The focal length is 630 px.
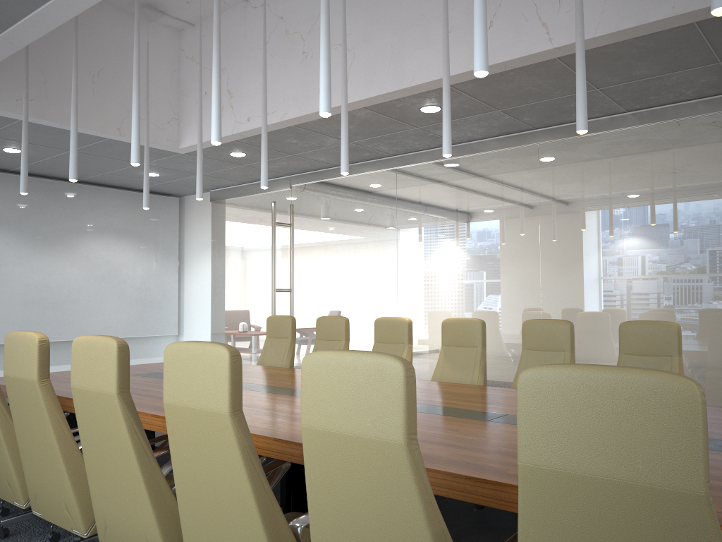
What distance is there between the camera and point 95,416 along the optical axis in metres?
3.02

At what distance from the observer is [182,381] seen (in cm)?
253

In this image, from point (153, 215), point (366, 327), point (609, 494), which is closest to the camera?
point (609, 494)

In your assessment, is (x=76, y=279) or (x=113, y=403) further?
(x=76, y=279)

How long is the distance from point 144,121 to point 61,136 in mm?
952

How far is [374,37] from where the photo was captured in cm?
592

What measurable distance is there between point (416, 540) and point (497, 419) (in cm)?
173

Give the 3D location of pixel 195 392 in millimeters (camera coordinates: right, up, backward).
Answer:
(-653, -481, -2470)

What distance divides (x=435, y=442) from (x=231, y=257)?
8.04 m

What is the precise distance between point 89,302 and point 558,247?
7241 millimetres

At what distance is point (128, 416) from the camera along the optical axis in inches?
113

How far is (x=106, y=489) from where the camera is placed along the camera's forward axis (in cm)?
313

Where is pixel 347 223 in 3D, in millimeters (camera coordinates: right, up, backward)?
(-186, 679, -8917)

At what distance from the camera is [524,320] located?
7.17 m

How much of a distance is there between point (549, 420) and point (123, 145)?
289 inches

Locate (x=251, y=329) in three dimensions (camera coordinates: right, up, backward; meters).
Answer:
(-1.78, -0.96, -10.15)

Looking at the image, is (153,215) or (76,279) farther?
(153,215)

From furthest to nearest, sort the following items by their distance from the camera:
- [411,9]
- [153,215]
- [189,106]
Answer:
[153,215] → [189,106] → [411,9]

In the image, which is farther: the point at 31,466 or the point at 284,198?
the point at 284,198

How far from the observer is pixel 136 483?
9.56 ft

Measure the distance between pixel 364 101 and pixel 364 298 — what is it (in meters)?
3.30

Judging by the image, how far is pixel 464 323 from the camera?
5650 millimetres

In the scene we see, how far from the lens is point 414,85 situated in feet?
18.4
